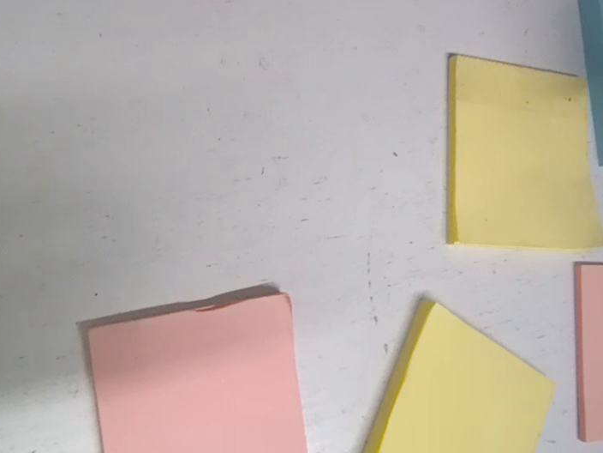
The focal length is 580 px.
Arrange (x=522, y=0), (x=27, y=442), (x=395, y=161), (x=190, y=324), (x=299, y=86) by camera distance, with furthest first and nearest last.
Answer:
(x=522, y=0) → (x=395, y=161) → (x=299, y=86) → (x=190, y=324) → (x=27, y=442)

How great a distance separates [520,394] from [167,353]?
6.35 inches

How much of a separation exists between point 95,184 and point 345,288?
107 millimetres

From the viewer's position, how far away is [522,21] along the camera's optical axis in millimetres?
296

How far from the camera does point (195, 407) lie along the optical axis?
199mm

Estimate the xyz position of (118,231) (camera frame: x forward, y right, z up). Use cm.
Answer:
(19.5, -6.5, -0.2)

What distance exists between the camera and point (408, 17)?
0.264m

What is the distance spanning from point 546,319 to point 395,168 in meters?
0.102

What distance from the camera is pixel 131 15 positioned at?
0.663ft

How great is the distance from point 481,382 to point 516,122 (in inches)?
4.34

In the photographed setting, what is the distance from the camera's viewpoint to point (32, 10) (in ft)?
0.606

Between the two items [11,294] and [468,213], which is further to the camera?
[468,213]

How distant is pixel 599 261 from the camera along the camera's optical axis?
1.023 ft

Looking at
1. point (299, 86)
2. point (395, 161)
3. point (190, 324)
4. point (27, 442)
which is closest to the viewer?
point (27, 442)

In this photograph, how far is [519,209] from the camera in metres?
0.286

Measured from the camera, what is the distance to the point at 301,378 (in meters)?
0.228

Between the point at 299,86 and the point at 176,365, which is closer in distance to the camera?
the point at 176,365

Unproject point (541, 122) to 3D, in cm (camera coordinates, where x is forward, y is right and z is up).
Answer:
(29.6, 10.6, 4.4)

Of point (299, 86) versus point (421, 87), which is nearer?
point (299, 86)

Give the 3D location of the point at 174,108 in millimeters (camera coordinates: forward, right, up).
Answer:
(208, -48, 40)

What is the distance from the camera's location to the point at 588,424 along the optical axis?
0.298m

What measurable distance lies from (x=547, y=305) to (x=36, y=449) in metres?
0.232

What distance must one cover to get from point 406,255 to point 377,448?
0.075 meters
